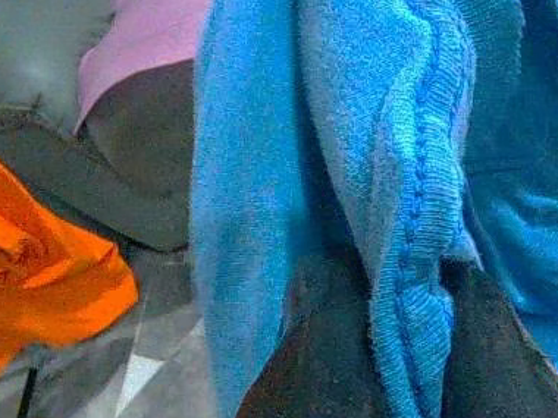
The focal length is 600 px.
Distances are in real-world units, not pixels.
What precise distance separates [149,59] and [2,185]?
27.6 cm

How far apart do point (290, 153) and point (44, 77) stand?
92.7cm

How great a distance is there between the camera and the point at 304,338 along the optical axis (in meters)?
0.067

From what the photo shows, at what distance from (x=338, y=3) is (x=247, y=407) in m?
0.057

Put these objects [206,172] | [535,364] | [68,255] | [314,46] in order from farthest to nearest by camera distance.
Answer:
[68,255] → [206,172] → [314,46] → [535,364]

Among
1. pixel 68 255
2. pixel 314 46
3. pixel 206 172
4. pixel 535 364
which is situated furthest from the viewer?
pixel 68 255

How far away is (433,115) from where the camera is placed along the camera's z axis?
0.240 ft

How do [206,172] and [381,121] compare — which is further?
[206,172]

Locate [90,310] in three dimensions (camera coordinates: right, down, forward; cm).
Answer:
(-31.6, 17.3, 103.7)

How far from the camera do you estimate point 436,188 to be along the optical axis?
0.215 feet

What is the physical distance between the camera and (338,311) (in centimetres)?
6.9

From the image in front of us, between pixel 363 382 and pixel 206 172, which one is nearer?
pixel 363 382

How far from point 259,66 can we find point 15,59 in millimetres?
945

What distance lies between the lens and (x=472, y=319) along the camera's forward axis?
0.066 m

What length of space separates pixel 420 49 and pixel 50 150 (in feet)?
3.285

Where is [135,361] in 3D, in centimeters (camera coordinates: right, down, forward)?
(-28.2, 30.5, 120.5)

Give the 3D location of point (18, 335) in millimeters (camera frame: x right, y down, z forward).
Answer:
(-413, 203, 990)

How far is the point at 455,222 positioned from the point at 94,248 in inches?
38.95

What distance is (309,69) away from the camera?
0.096m

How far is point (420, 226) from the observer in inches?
2.56

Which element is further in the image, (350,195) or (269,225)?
(269,225)

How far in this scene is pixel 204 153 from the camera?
0.397 feet

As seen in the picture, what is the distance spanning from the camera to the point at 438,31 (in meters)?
0.080
